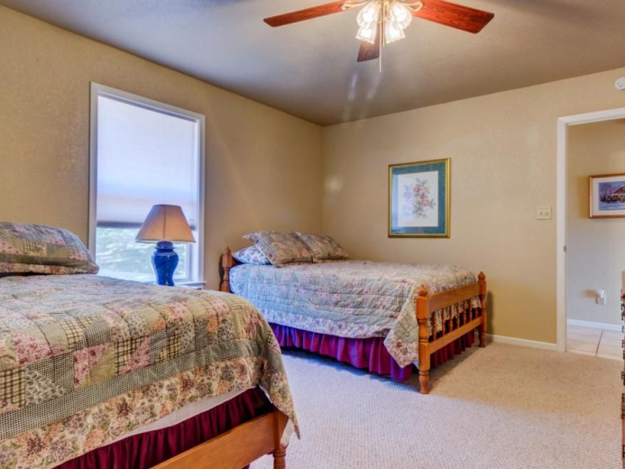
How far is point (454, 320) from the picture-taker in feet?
9.88

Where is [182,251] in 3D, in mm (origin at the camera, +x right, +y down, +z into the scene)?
(-1104, 142, 3388)

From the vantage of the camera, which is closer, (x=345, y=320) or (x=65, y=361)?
(x=65, y=361)

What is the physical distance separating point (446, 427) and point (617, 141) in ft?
12.7

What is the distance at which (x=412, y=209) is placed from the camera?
4115 mm

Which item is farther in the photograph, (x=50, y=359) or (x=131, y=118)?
(x=131, y=118)

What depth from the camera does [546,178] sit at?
3.35m

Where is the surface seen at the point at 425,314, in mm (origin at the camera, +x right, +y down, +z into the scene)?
(714, 504, 2464)

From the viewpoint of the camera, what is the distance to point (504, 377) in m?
2.68

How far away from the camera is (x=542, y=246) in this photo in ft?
11.0

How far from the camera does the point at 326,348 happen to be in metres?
2.95

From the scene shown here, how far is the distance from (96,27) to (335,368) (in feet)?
9.24

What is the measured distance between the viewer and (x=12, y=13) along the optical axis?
2398mm

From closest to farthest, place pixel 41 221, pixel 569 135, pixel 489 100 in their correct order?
pixel 41 221 → pixel 489 100 → pixel 569 135

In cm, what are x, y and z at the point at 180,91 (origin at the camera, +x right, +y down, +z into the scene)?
(-109, -118, 329)

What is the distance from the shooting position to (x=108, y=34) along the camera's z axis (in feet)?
8.72

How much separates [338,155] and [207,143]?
172 cm

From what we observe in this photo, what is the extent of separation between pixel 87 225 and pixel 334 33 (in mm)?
2089

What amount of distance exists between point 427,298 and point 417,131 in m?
2.21

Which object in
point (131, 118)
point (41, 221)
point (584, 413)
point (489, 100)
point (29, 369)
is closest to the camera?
point (29, 369)

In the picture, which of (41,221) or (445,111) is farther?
(445,111)

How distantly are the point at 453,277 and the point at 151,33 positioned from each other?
8.93ft

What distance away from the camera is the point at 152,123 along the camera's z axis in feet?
10.3
